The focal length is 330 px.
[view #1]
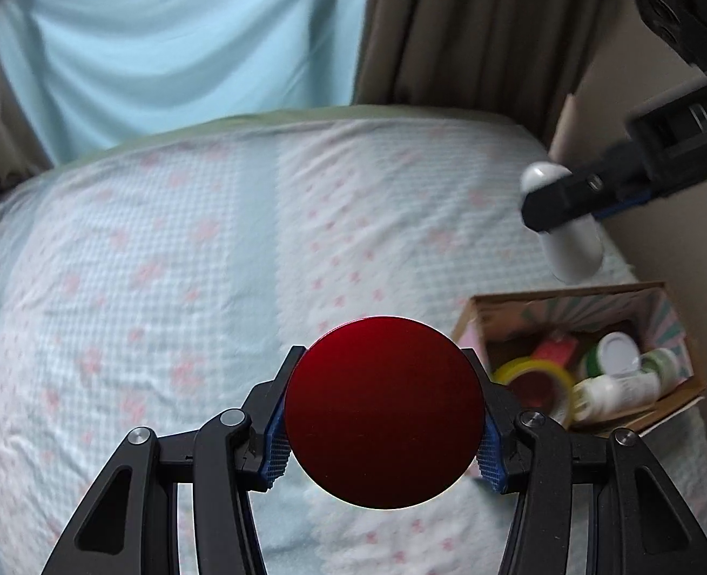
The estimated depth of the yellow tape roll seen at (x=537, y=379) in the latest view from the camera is 278 mm.
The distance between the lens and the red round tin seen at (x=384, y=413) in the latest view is 79 mm.
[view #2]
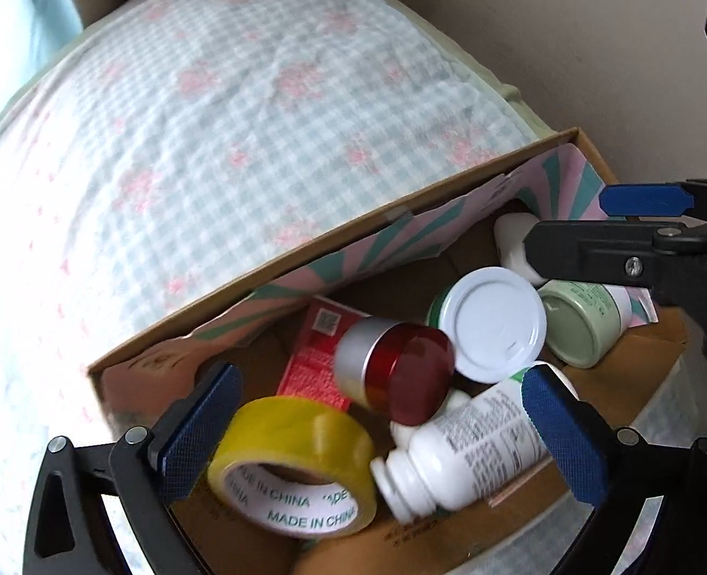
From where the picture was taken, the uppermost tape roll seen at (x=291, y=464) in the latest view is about 144 mm away.
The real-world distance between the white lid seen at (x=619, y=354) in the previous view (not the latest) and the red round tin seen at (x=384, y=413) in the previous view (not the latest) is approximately 377 mm.
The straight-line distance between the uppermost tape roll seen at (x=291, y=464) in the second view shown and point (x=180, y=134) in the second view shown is 280 mm.
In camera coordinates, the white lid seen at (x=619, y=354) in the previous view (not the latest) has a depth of 294 mm.
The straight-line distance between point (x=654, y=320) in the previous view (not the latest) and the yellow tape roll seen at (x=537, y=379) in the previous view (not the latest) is 233 mm.
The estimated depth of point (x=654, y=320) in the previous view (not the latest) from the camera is 308 mm.
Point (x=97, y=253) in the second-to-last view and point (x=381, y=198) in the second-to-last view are 511 mm apart.
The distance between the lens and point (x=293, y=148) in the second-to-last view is 604 mm.
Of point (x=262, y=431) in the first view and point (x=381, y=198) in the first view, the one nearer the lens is point (x=262, y=431) in the first view.
